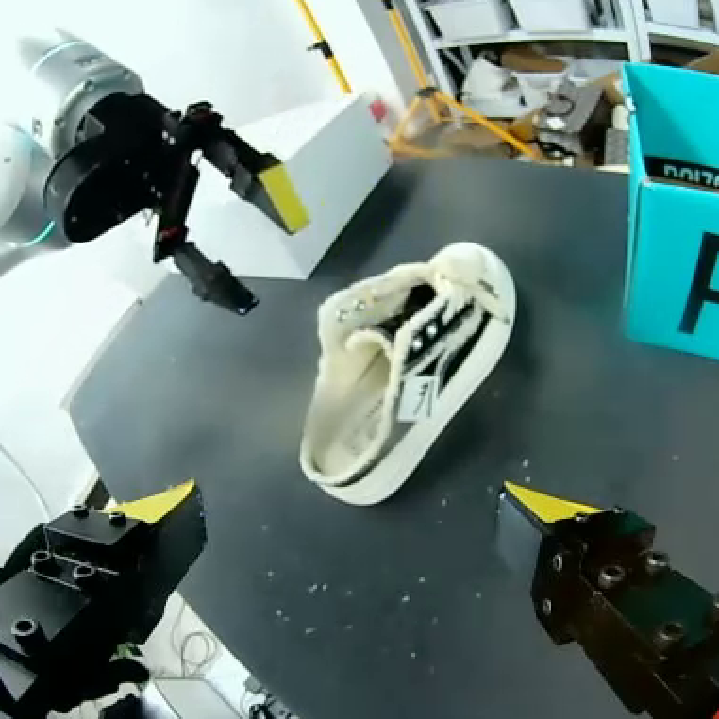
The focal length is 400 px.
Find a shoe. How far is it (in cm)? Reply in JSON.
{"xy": [412, 338], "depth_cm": 26.9}
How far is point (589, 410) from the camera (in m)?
0.269
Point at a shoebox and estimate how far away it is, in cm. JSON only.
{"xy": [333, 148], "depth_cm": 50.8}
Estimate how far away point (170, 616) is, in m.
1.053
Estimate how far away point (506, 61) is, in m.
1.755
